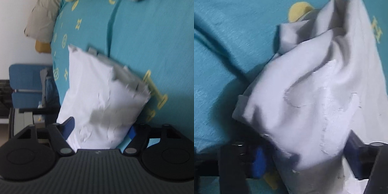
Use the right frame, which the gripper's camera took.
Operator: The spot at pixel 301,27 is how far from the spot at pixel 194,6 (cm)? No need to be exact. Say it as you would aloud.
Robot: nine centimetres
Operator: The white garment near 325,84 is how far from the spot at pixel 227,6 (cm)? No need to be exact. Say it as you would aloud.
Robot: eleven centimetres
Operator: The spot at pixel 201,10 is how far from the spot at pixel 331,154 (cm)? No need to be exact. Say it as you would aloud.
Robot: fourteen centimetres
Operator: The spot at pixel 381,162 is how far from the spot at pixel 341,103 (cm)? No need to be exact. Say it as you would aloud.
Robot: seven centimetres
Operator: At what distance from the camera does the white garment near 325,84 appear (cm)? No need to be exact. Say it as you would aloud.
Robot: fourteen centimetres
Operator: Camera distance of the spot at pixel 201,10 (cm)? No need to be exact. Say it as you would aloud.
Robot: sixteen centimetres
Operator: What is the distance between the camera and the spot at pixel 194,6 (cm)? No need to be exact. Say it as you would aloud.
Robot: fifteen centimetres
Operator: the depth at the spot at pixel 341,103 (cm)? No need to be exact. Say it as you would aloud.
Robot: fifteen centimetres
